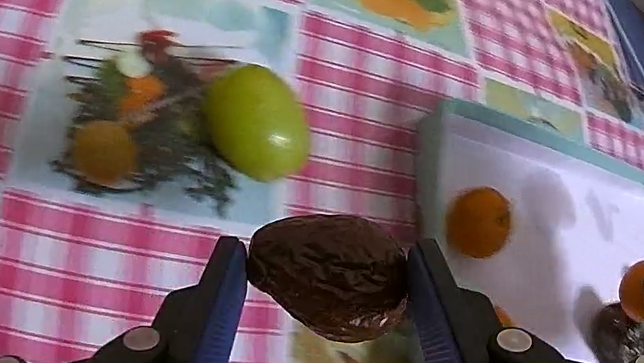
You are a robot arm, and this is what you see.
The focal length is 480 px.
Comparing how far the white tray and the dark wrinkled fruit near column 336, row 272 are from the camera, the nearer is the dark wrinkled fruit.
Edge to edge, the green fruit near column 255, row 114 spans 4 cm.
